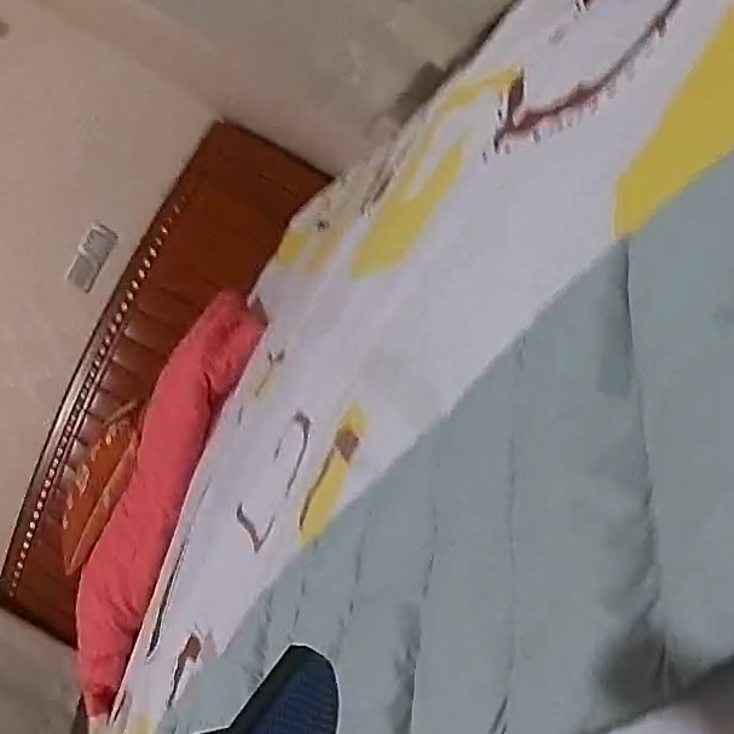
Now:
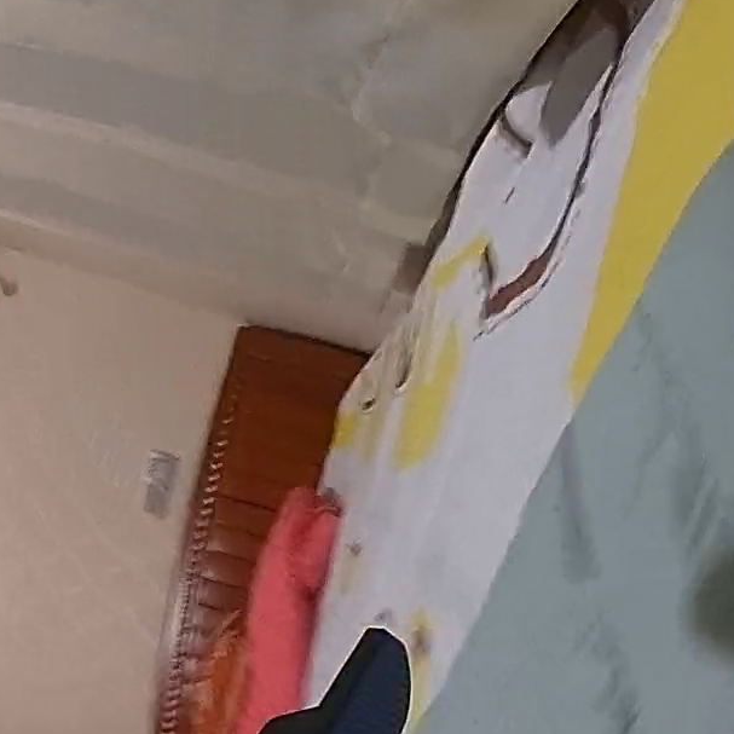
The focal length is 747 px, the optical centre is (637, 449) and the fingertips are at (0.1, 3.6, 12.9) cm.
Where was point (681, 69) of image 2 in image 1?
out of view
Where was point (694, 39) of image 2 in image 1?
out of view
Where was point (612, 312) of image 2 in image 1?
[695, 145]
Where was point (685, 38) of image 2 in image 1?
out of view
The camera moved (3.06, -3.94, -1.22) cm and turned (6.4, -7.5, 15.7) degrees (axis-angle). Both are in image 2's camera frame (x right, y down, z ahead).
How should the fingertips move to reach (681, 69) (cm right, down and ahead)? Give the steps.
In image 1: out of view, so can't triangulate
Depth ≈ 26.4 cm
Right of the camera ≈ 1.7 cm
Down from the camera ≈ -14.8 cm
Offset = (right, down, depth) − fingertips = (1.7, -14.8, 26.4) − (0.1, 3.6, 12.9) = (1.6, -18.4, 13.5) cm
Would closing now pinch that exact spot? no
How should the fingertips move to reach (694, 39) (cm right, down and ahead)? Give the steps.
In image 1: out of view, so can't triangulate
Depth ≈ 26.1 cm
Right of the camera ≈ 2.3 cm
Down from the camera ≈ -16.1 cm
Offset = (right, down, depth) − fingertips = (2.3, -16.1, 26.1) − (0.1, 3.6, 12.9) = (2.2, -19.7, 13.2) cm
Would closing now pinch that exact spot? no
